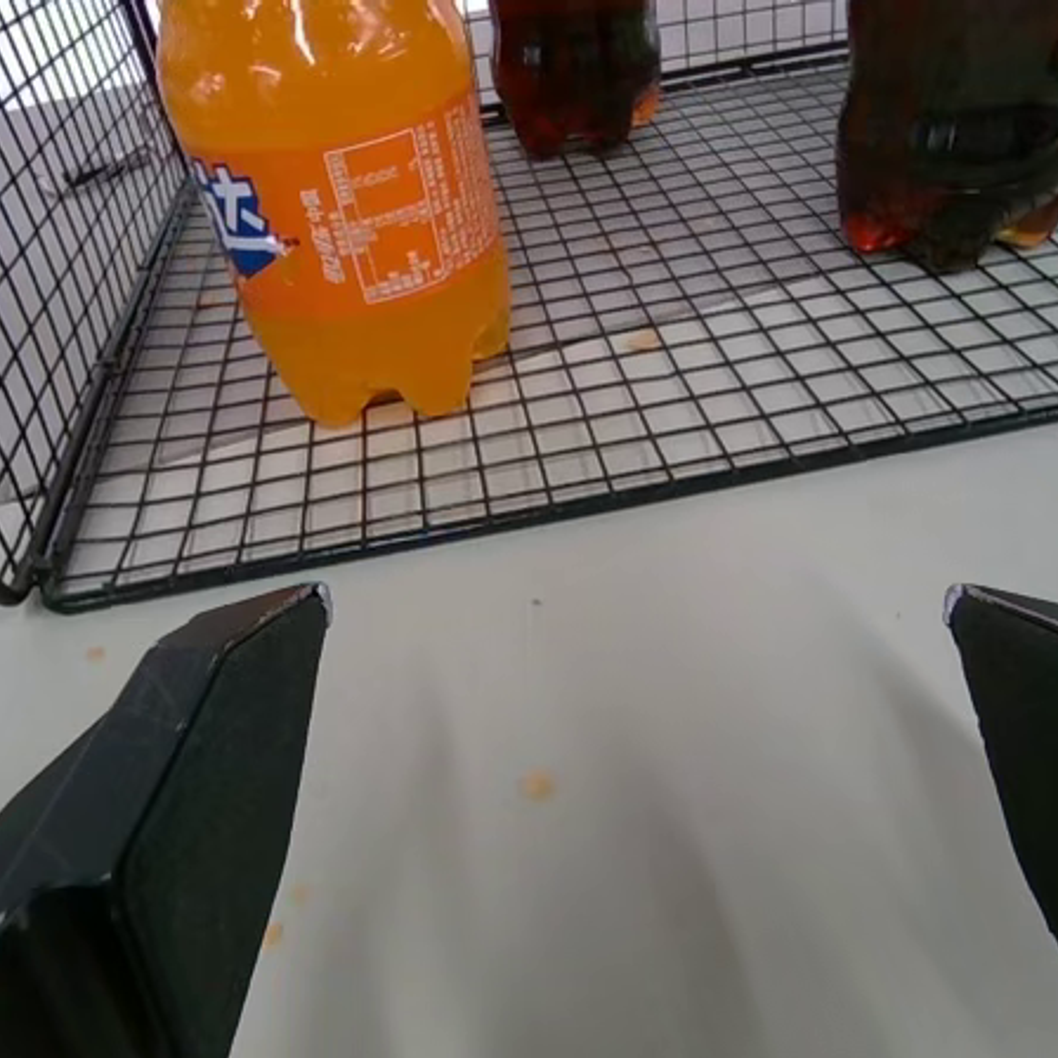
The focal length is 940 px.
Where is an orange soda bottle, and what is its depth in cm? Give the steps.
Pixel: (345, 206)
Edges: (219, 223), (490, 172)
Size in pixels = √((490 - 219)² + (223 - 172)²) = 276 px
Physical size ≈ 6.0 cm
Depth = focal length · physical size / size in pixels = 940 · 6.0 / 276 = 20.4 cm
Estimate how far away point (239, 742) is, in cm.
7.7
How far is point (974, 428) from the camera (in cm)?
20.1
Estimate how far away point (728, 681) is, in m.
0.160
